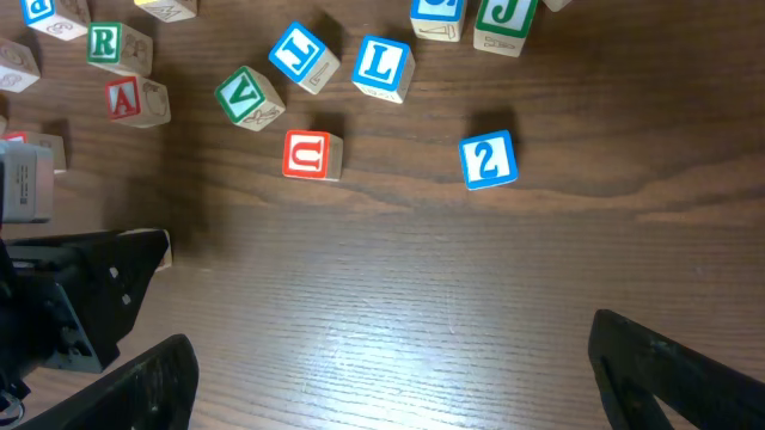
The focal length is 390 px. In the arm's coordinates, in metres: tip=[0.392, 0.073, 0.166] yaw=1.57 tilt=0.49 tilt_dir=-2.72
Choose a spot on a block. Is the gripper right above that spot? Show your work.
Block: at (133, 100)
Going straight down, the gripper lands at: (433, 268)
Offset right in the image ≈ -0.212 m
Offset up in the image ≈ 0.118 m
Image right, in the arm's axes = (cos(yaw), sin(yaw)) = (cos(1.57), sin(1.57)) = (0.001, 1.000)
Image up, in the arm's axes = (-sin(yaw), cos(yaw)) = (-1.000, 0.001)
Move = offset right × image right + offset up × image up = -0.212 × (0.001, 1.000) + 0.118 × (-1.000, 0.001) = (-0.118, -0.212) m
Goal = tip + move = (0.392, 0.073) + (-0.118, -0.212) = (0.274, -0.139) m
Distance to move = √((-0.118)² + (-0.212)²) = 0.243 m
Lined up (within 0.02 m)? 0.243 ≥ 0.02, so no
